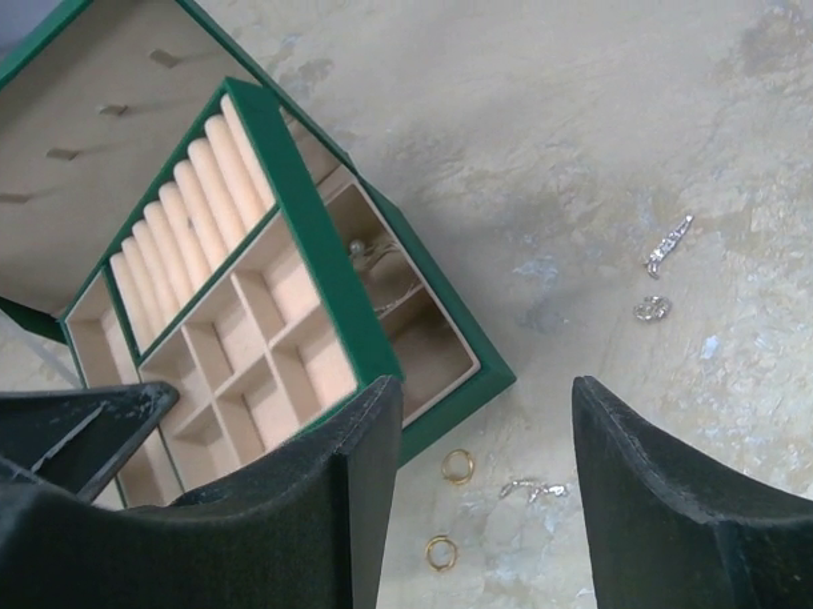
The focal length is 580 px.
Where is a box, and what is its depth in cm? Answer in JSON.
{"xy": [129, 139], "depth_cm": 33.8}
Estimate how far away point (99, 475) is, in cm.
26.3
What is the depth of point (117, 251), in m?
0.32
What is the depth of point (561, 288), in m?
0.40
